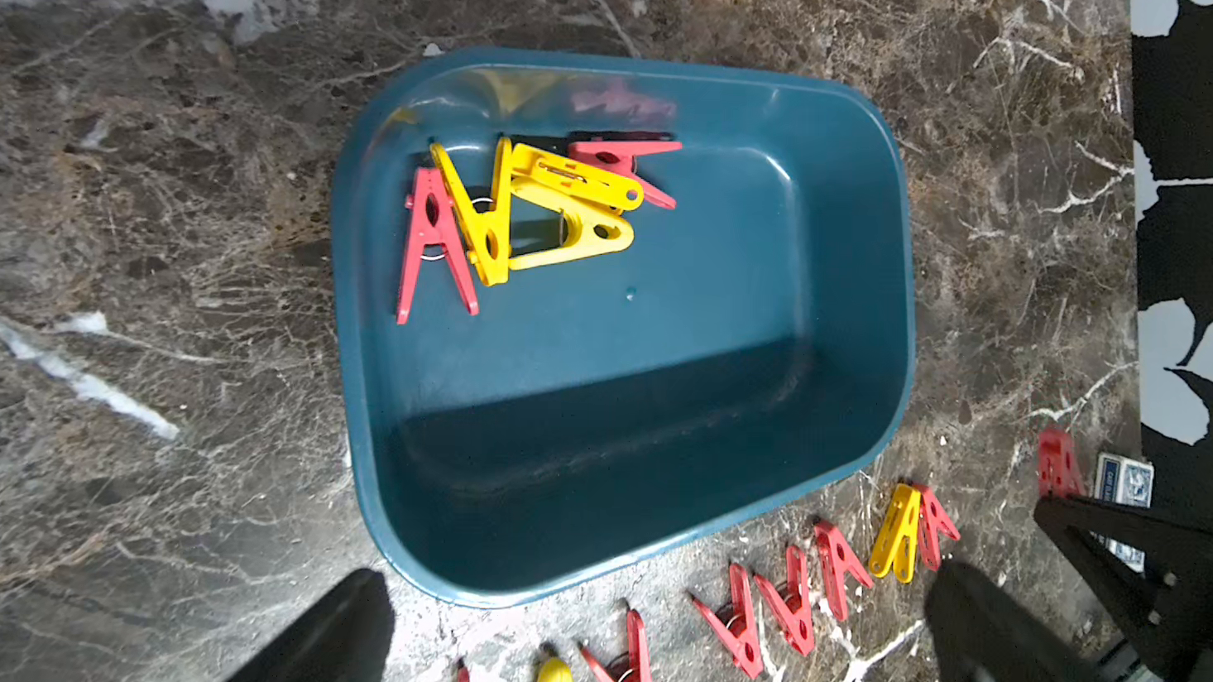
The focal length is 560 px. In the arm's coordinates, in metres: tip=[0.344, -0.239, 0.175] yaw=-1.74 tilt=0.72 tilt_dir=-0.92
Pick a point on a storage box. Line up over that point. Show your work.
Storage box: at (602, 446)
Going straight down, the gripper lands at: (460, 418)
Gap right in the image ≈ 0.062 m
Gap up in the image ≈ -0.018 m
Image right, in the arm's axes = (cos(yaw), sin(yaw)) = (cos(-1.74), sin(-1.74)) = (-0.168, -0.986)
Image up, in the arm's axes = (-sin(yaw), cos(yaw)) = (0.986, -0.168)
Move = gap right × image right + gap up × image up = 0.062 × (-0.168, -0.986) + (-0.018) × (0.986, -0.168) = (-0.028, -0.058) m
Goal = tip + move = (0.344, -0.239) + (-0.028, -0.058) = (0.316, -0.297) m
Length of the move = √((-0.028)² + (-0.058)²) = 0.064 m
Lined up already (within 0.02 m)? 0.064 ≥ 0.02, so no
